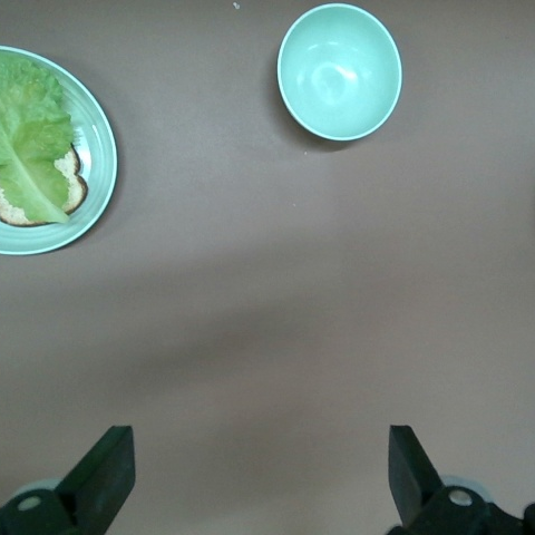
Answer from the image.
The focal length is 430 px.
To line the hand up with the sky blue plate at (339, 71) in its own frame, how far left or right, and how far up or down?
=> right 6.6 cm; up 26.0 cm
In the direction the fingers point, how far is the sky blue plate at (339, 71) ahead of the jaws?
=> approx. 34.9 cm
